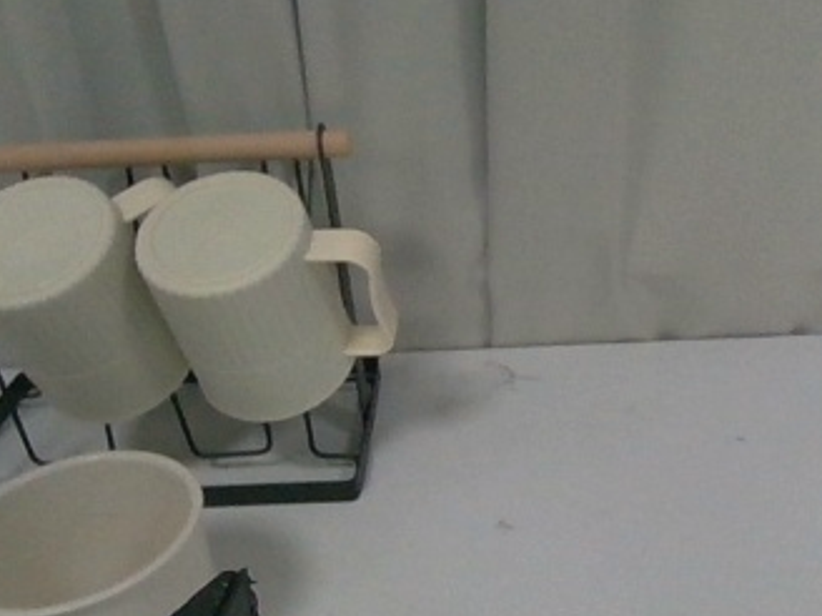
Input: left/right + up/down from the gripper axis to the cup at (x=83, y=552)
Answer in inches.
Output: Move 8.0 in to the left and 8.5 in down.
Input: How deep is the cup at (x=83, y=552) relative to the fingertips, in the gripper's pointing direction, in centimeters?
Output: Still 24.7 cm.
